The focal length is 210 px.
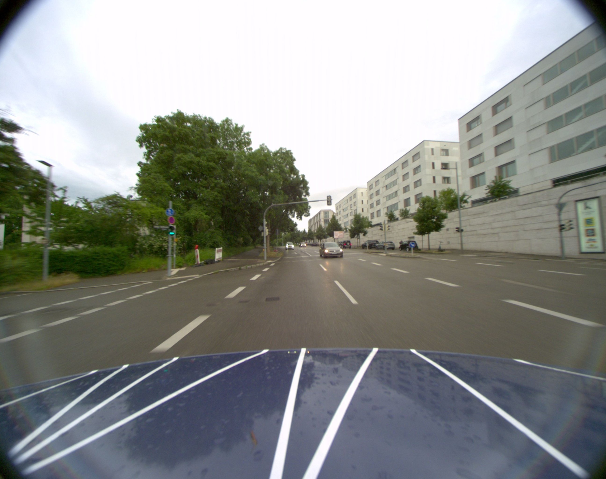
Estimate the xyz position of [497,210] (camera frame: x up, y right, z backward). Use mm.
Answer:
(3692, 22633, -24899)

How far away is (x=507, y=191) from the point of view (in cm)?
2489

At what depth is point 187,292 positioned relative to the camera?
7.76 meters

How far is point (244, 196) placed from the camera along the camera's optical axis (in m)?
26.2

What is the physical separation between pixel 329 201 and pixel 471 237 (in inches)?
840

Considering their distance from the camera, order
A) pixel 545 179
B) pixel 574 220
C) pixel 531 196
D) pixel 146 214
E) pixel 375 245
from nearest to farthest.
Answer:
1. pixel 146 214
2. pixel 574 220
3. pixel 531 196
4. pixel 545 179
5. pixel 375 245

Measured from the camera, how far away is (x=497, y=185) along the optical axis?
83.6 ft

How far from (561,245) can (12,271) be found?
34.8m

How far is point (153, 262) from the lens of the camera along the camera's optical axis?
14241 millimetres

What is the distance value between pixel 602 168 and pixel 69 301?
3950cm

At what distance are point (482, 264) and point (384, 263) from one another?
537 centimetres

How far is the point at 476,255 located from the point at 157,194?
28.8 m

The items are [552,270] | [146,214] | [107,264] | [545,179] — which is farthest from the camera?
[545,179]

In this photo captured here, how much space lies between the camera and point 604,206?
1698 cm

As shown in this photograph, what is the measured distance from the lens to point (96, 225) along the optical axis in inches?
511

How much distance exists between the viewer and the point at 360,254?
2208cm

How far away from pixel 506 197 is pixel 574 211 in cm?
1101

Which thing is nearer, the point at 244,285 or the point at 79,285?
the point at 244,285

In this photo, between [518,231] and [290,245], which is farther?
[290,245]

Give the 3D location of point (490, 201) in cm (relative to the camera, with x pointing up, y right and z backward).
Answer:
(580, 2667, -3050)

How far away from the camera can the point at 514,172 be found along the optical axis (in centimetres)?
2800

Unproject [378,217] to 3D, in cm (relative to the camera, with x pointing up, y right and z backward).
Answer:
(708, 2166, -6188)

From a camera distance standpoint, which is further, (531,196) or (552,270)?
(531,196)
